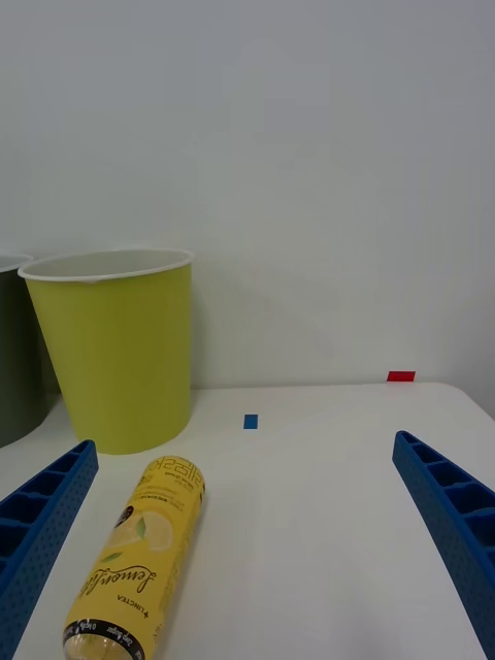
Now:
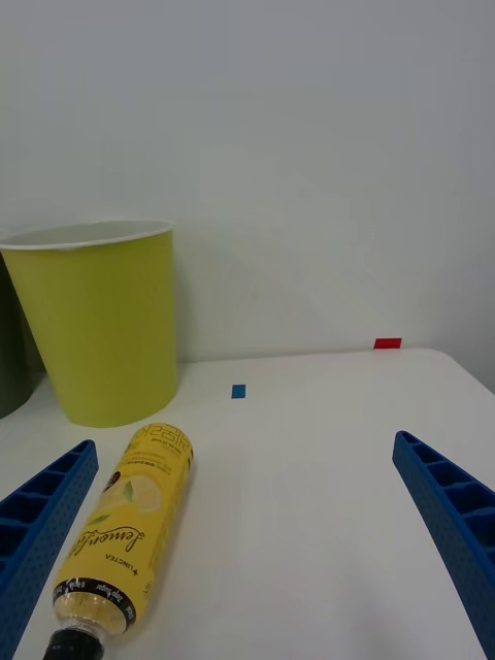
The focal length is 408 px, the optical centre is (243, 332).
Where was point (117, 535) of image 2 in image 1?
[129, 575]
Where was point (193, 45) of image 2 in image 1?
[218, 85]
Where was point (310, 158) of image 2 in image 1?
[329, 193]
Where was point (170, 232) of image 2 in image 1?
[189, 265]
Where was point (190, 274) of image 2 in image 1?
[206, 303]
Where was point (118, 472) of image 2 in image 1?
[131, 507]
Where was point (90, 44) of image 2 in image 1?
[119, 83]
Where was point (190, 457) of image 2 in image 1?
[202, 491]
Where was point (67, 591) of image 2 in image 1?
[78, 631]
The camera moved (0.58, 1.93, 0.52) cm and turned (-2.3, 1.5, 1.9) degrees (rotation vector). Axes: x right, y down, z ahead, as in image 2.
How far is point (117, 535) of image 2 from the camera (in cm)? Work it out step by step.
Match in image 1: (129, 575)
Lens distortion: small
Without the rotation = (129, 575) rotated by (2.3, -1.5, -1.9) degrees = (128, 559)
Parallax in y = 559 - 535 = 24 px
Pixels from centre = 559 - 332 = 227 px
Depth = (focal length × move down - pixels from centre × move ahead) / parallax = (408 × 1.93 - 227 × 0.52) / 24 = (787.44 - 118.04) / 24 = 669.4 / 24 = 27.9 cm
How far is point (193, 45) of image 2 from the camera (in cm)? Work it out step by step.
Match in image 1: (218, 85)
Lens distortion: too large to triangulate
Depth by eye ≈ 48.4 cm
